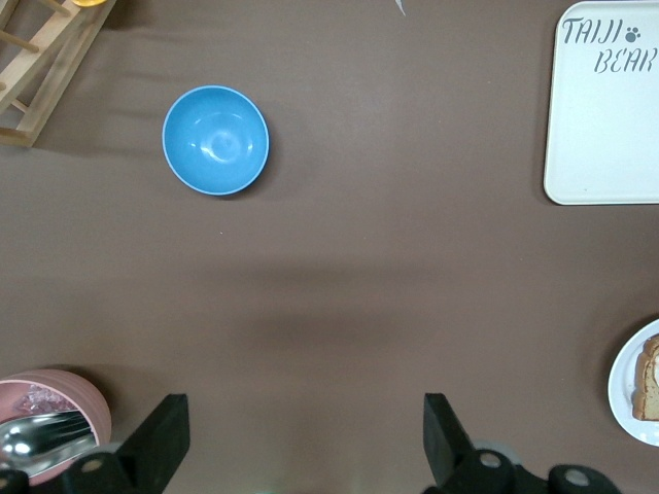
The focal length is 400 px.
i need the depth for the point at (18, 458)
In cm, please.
About 57.8 cm from the camera.
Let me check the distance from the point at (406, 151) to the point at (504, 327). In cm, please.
That's roughly 30.6 cm.
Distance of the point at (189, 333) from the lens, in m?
It's 0.603 m away.
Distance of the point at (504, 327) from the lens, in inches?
About 23.9 in from the camera.
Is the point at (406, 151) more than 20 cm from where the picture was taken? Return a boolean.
true
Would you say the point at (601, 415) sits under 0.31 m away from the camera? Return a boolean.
false
